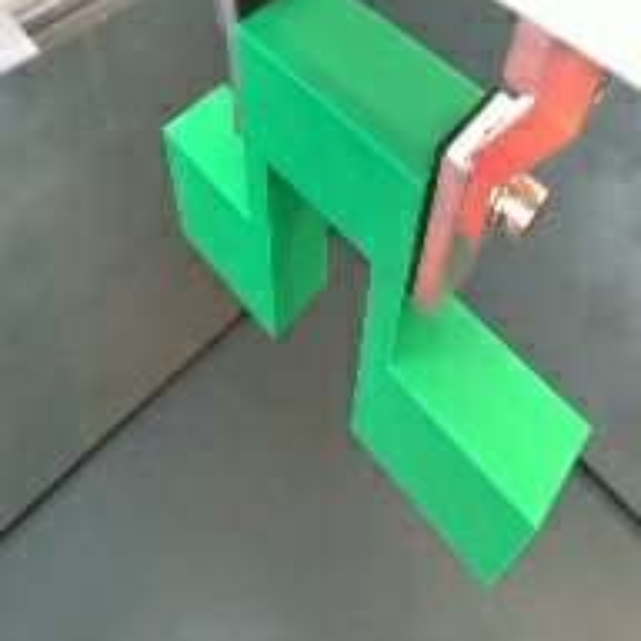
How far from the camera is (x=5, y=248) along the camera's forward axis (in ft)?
1.18

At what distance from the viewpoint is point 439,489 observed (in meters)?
0.17

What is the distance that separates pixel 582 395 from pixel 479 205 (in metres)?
0.33

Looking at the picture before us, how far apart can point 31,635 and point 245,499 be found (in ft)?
0.51

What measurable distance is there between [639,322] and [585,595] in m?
0.15

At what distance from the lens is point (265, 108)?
0.15 metres

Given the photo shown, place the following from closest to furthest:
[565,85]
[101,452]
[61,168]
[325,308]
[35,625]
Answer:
1. [565,85]
2. [35,625]
3. [61,168]
4. [101,452]
5. [325,308]

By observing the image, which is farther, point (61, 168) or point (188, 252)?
point (188, 252)

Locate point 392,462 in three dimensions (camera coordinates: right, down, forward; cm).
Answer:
(2.5, 3.7, 18.7)

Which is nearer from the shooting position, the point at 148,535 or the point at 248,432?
the point at 148,535

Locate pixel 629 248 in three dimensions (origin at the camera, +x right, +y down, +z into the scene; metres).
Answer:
(0.215, -0.038, 0.365)

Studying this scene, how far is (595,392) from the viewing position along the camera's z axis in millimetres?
389

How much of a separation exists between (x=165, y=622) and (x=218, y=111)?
26.4 centimetres

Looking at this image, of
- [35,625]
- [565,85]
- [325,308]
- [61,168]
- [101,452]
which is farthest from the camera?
[325,308]

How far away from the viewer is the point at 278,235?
184 mm

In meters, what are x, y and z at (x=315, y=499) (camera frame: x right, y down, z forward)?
(-0.004, 0.099, 0.390)

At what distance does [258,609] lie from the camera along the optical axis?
35.5 cm

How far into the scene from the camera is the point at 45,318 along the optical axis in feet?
1.23

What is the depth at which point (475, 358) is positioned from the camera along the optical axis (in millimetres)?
165

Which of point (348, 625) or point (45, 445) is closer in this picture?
point (348, 625)

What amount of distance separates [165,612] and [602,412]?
1.074 ft

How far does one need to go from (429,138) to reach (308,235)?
0.272 ft

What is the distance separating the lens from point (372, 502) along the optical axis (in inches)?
15.30
